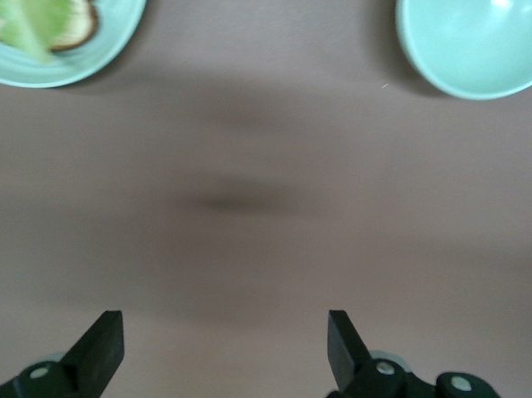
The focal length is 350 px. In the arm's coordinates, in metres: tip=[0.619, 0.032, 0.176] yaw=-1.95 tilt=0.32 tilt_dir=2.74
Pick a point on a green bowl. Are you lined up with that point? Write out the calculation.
Green bowl: at (469, 32)
Where the gripper would land: (237, 177)
Offset right in the picture ~ 0.189 m
Offset up in the picture ~ 0.124 m
Picture right, in the arm's axes = (cos(yaw), sin(yaw)) = (cos(-1.95), sin(-1.95)) = (-0.370, -0.929)
Picture up, in the arm's axes = (-sin(yaw), cos(yaw)) = (0.929, -0.370)
Move = offset right * picture right + offset up * picture up = 0.189 * (-0.370, -0.929) + 0.124 * (0.929, -0.370) = (0.045, -0.221) m
Target = tip + move = (0.619, 0.032) + (0.045, -0.221) = (0.664, -0.189) m
Length of the move = sqrt(0.045**2 + (-0.221)**2) = 0.226 m
Lined up (within 0.02 m)? 0.226 >= 0.02, so no
